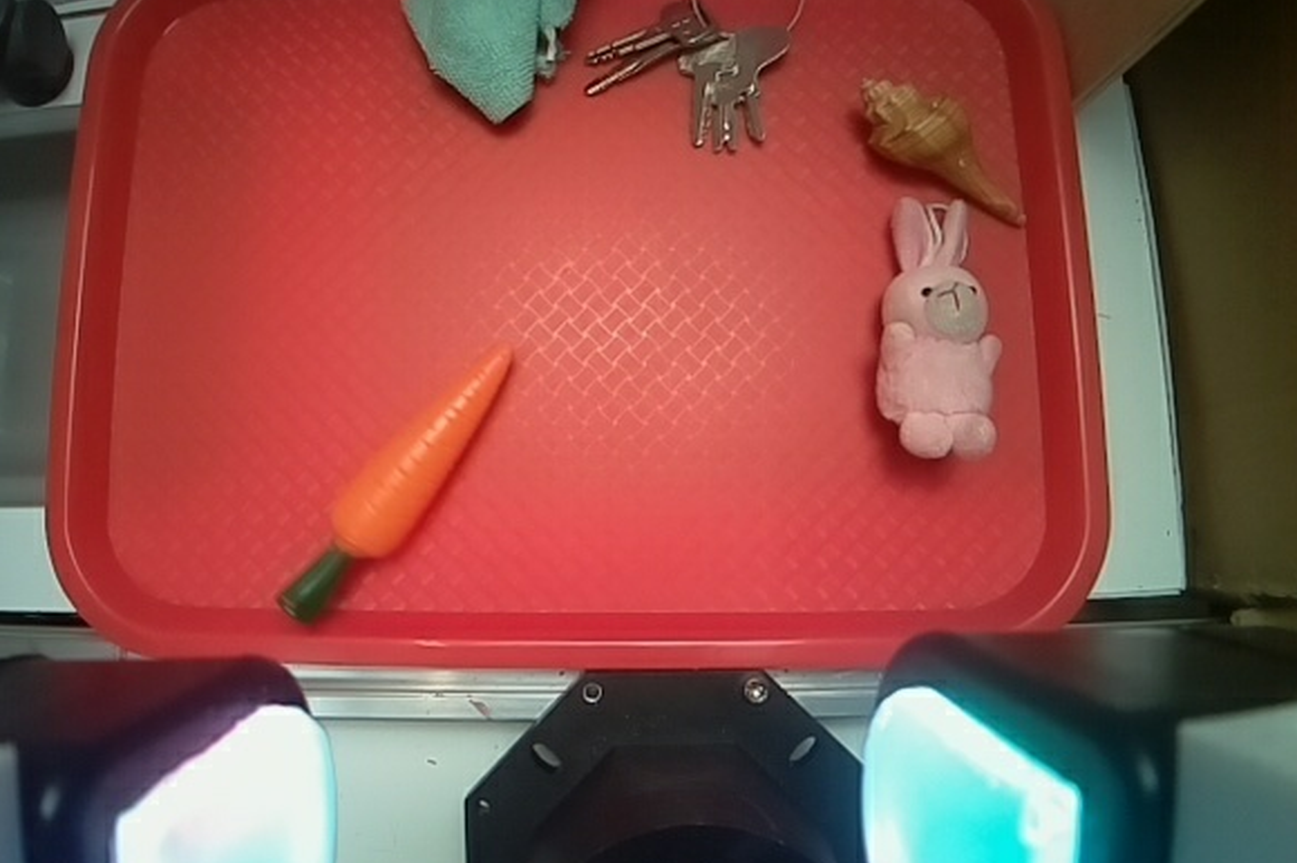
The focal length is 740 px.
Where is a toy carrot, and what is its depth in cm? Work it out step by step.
Location: (410, 477)
Opposite edges: (288, 615), (511, 355)
Span in pixels = sqrt((511 - 288)^2 + (615 - 355)^2) = 343 px
Physical span ≈ 13.3 cm
Distance = focal length * physical span / span in pixels = 740 * 13.3 / 343 = 28.7 cm
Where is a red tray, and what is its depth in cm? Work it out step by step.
Location: (562, 586)
Opposite edges: (63, 296), (1087, 296)
Span in pixels = 1087 - 63 = 1024 px
Physical span ≈ 41.7 cm
Distance = focal length * physical span / span in pixels = 740 * 41.7 / 1024 = 30.1 cm
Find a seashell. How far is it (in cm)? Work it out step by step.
Location: (933, 137)
Opposite edges: (931, 176), (964, 113)
Span in pixels = sqrt((964 - 931)^2 + (176 - 113)^2) = 71 px
Physical span ≈ 2.7 cm
Distance = focal length * physical span / span in pixels = 740 * 2.7 / 71 = 28.1 cm
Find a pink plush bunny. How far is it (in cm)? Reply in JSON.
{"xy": [938, 329], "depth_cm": 27.8}
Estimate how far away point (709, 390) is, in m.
0.298
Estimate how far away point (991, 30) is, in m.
0.304
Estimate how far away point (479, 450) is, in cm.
29.9
